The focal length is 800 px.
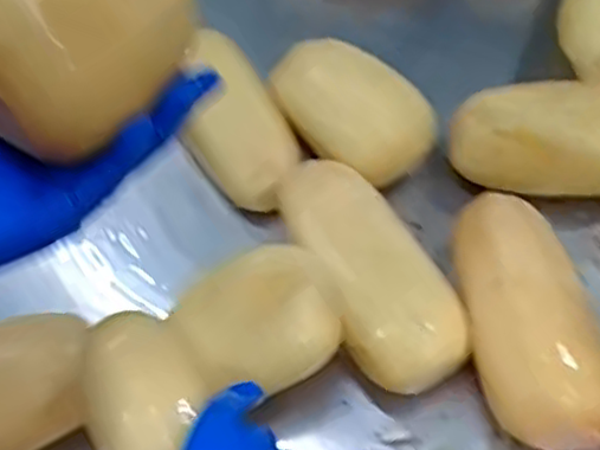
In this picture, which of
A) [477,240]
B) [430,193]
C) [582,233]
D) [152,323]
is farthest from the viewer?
[430,193]

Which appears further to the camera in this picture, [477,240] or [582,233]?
[582,233]

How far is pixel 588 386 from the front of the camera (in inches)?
18.00

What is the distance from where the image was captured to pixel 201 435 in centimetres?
39.2

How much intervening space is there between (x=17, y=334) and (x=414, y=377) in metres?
0.244

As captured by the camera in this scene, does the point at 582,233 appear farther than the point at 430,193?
No

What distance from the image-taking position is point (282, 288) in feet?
1.568

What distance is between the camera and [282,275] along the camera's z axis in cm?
48.0

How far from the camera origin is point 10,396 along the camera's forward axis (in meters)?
0.479

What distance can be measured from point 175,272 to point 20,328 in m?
0.147

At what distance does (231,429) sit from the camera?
0.400m

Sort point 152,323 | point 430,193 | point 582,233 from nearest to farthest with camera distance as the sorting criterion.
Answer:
point 152,323, point 582,233, point 430,193

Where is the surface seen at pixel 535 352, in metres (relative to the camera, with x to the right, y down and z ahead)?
(0.137, 0.074, 0.468)

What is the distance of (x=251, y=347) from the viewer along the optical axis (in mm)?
467

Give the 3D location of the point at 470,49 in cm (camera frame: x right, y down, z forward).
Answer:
(15.9, -16.4, 74.6)

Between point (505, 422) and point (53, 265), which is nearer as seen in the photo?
point (505, 422)

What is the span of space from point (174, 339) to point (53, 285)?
0.154 m

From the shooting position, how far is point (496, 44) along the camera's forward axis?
74.1 centimetres

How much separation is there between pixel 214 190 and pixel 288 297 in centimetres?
15.5

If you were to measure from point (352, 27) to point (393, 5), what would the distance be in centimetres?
4.3

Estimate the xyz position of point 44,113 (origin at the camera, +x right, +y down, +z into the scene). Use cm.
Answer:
(-10.3, -4.5, 32.5)

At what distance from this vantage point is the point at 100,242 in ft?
1.886

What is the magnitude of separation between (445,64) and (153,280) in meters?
0.346
